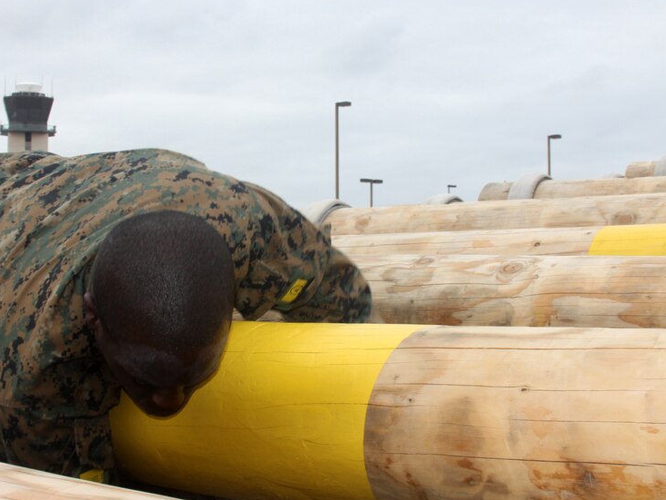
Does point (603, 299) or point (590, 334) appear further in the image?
point (603, 299)

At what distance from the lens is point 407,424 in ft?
5.23

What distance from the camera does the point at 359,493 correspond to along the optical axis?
5.50 feet

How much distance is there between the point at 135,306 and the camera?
5.12 ft

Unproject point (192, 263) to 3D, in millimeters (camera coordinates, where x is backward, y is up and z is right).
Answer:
(-1568, -24, -248)

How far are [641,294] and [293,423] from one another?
4.08 ft

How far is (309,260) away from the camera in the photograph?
7.12 feet

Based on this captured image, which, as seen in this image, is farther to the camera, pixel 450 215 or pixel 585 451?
pixel 450 215

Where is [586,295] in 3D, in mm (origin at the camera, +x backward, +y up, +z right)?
(-2608, -131, 733)

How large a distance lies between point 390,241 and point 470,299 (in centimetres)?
106

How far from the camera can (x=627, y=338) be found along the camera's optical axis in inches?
60.8

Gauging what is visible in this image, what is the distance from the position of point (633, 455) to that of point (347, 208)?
3.67 m

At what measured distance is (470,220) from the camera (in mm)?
4685

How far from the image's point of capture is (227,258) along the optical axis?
168 centimetres

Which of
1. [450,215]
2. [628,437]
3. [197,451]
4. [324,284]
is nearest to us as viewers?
[628,437]

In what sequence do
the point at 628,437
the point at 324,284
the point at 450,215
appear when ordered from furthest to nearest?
1. the point at 450,215
2. the point at 324,284
3. the point at 628,437

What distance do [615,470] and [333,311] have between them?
108 cm

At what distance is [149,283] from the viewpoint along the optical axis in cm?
155

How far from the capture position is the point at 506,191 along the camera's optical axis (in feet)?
19.6

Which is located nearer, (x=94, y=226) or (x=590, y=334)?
(x=590, y=334)

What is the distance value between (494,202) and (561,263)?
2.02 meters

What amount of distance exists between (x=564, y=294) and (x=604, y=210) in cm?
174

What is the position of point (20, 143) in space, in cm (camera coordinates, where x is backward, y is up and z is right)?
(-3043, 366, -1079)
